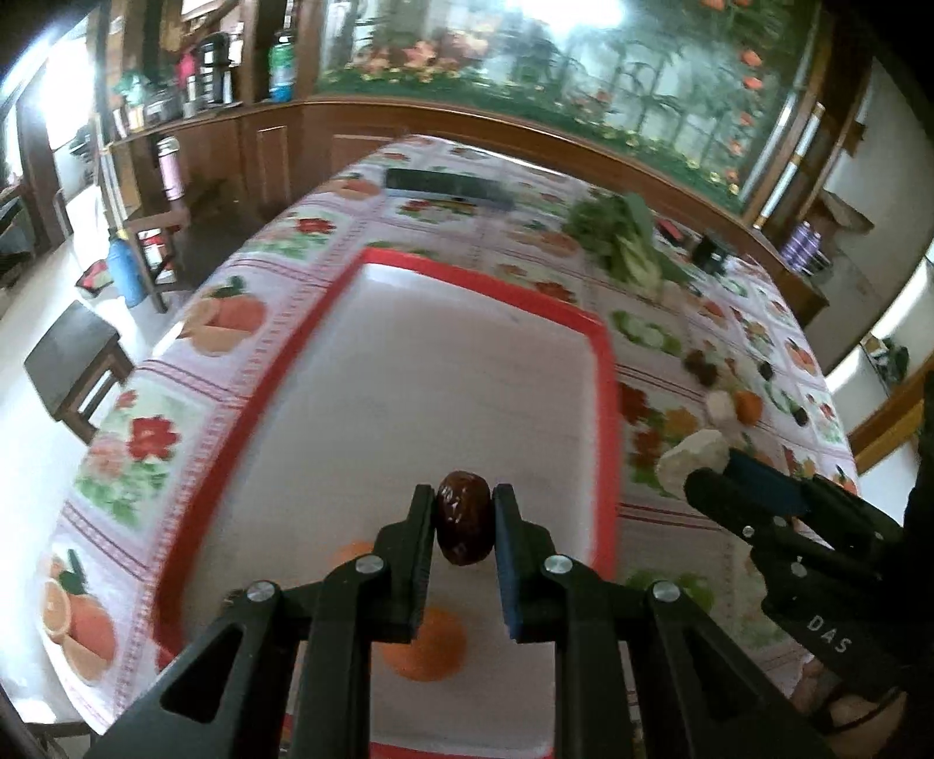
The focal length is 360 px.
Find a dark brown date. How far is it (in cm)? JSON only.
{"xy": [465, 523], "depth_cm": 10.8}
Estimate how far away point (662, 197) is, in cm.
100.5
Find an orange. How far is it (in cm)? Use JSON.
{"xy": [432, 657], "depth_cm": 11.8}
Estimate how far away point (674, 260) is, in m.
0.449
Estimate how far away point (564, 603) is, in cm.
6.7
